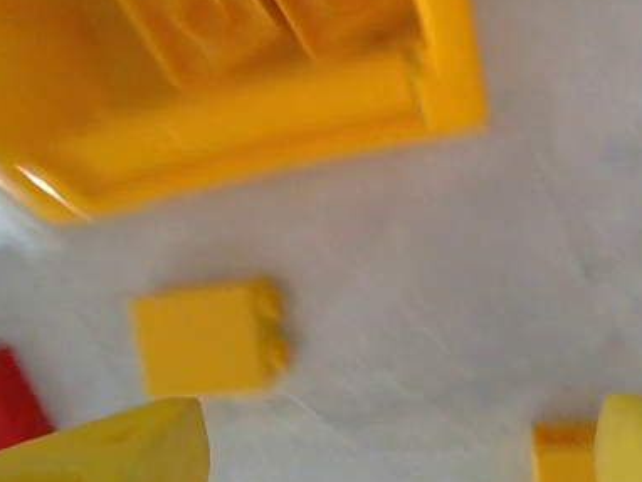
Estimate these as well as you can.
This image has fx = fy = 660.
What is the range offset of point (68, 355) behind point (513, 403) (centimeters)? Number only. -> 3.6
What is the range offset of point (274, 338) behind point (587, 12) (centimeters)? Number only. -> 3.1
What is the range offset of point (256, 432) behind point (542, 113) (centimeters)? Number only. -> 3.9
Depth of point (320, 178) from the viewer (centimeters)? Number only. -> 19.7
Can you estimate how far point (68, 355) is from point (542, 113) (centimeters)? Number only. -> 17.0
